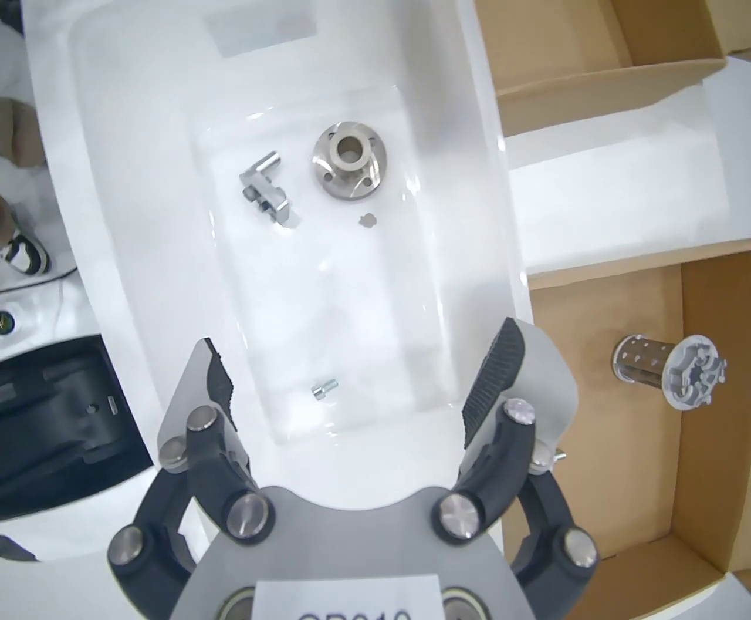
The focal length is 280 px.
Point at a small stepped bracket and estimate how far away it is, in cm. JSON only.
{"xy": [265, 188], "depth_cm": 21.6}
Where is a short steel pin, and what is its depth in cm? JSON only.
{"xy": [325, 388], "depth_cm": 25.0}
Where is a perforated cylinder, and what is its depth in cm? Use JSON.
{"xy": [668, 370], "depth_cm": 18.8}
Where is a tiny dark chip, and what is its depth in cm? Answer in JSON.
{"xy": [368, 220], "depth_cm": 23.3}
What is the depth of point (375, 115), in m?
0.221
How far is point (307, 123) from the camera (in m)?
0.221
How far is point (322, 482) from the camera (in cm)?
25.9
